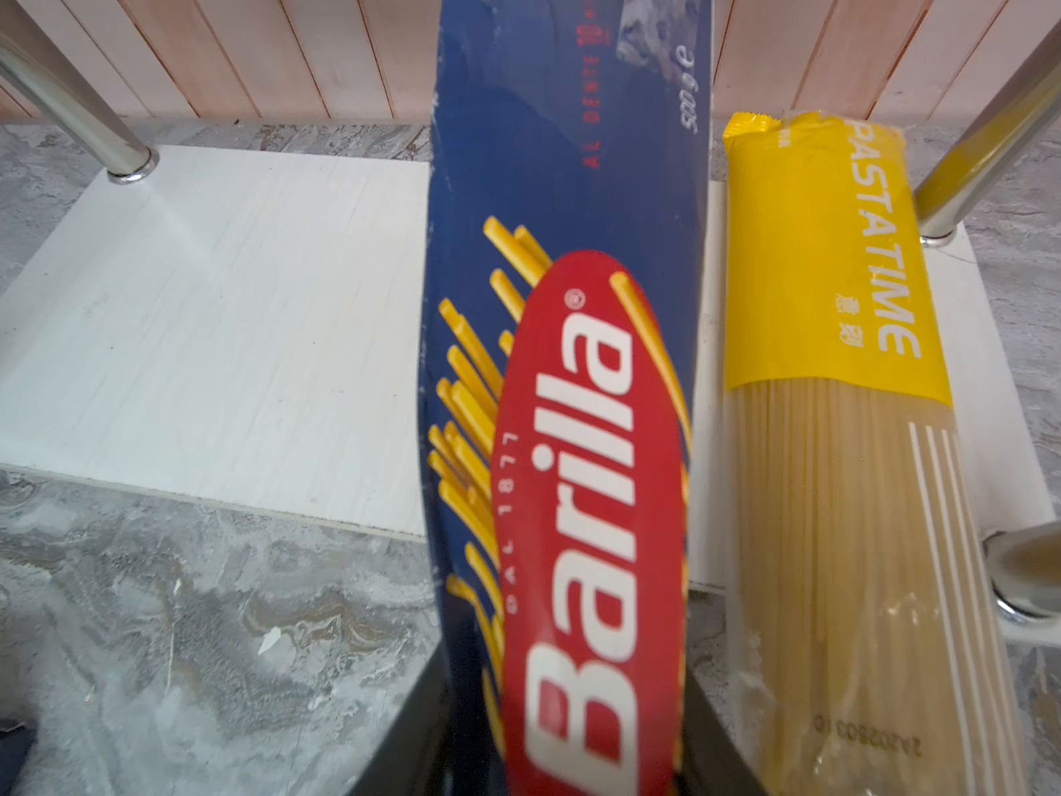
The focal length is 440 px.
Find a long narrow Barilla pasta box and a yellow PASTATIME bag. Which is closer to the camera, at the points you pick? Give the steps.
Long narrow Barilla pasta box: pixel (559, 276), depth ≈ 7.8 cm
Yellow PASTATIME bag: pixel (834, 345), depth ≈ 16.7 cm
Depths: 7.8 < 16.7
Closer: long narrow Barilla pasta box
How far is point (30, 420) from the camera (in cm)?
20.8
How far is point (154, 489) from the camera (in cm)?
19.1
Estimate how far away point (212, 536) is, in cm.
24.6
